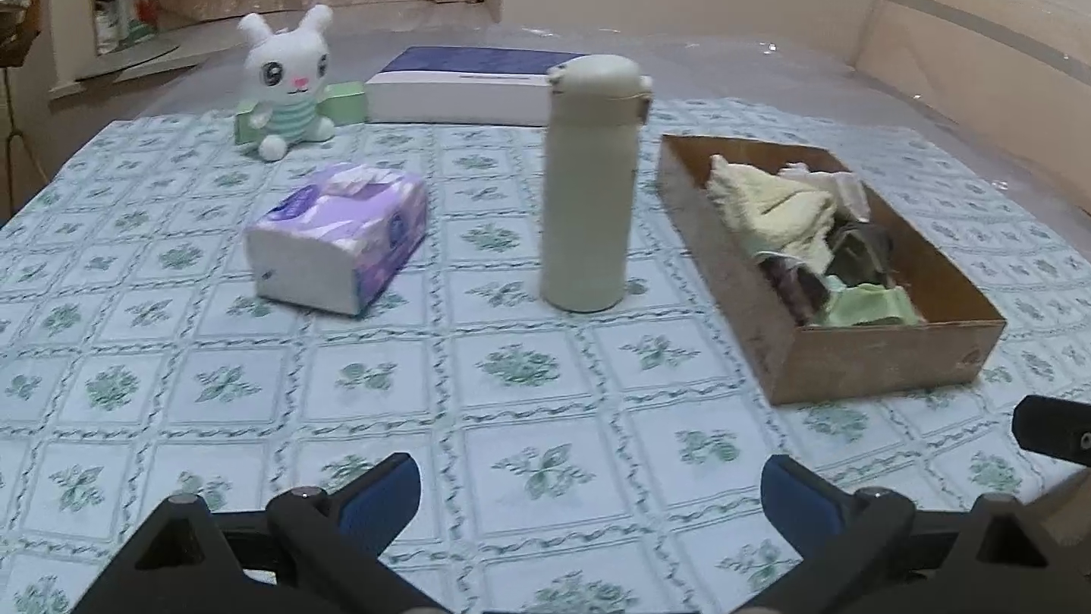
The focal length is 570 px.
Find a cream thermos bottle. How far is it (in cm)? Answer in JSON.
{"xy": [600, 93], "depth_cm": 33.9}
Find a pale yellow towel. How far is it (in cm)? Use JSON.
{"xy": [773, 213], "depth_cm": 48.7}
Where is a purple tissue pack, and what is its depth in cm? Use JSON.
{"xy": [334, 240], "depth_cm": 35.7}
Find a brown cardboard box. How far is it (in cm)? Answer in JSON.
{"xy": [798, 364], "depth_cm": 34.9}
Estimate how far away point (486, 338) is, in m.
0.391
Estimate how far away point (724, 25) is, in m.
1.542
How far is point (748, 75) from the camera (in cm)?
119.9
